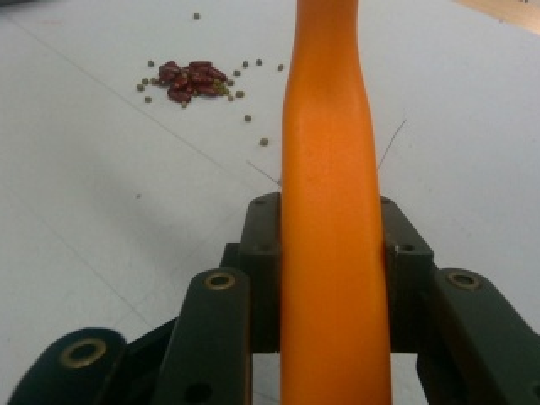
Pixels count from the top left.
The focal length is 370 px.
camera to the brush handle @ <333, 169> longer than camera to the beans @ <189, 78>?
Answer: no
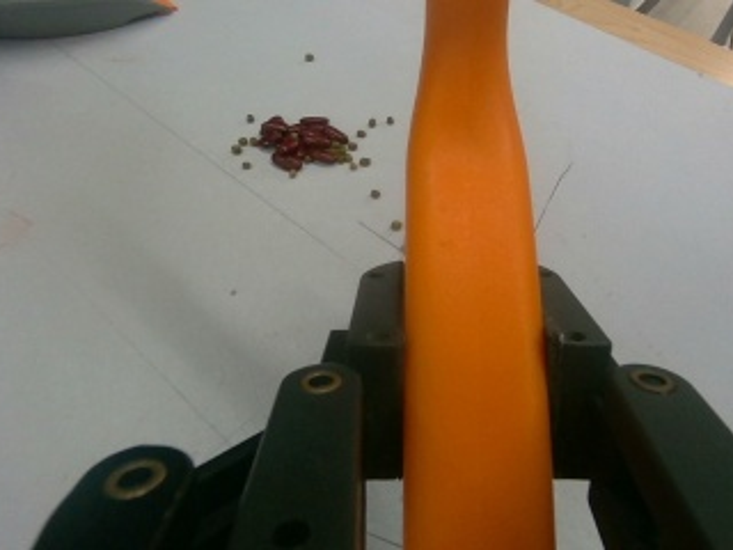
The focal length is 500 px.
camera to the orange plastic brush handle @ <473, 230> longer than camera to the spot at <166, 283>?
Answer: no
